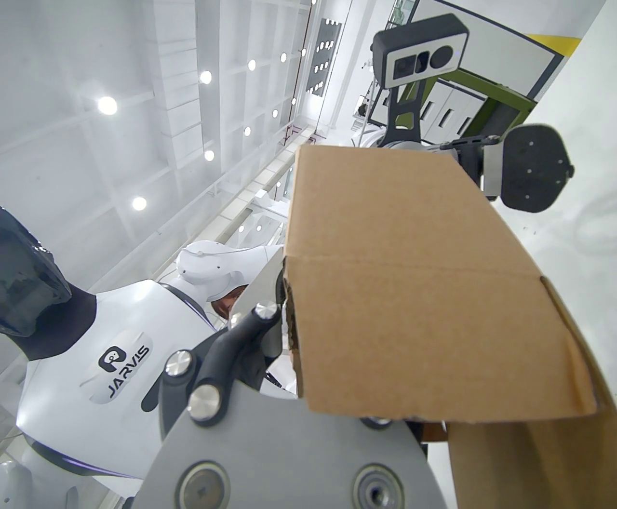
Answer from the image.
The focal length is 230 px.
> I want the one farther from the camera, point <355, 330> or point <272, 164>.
Point <272, 164>
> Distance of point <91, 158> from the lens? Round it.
332 centimeters
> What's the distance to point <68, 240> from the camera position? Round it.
340 centimeters
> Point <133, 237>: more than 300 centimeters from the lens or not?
Yes
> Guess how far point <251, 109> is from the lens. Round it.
530 centimeters
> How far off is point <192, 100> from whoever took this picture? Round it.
419 centimeters
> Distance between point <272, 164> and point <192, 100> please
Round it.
263 centimeters
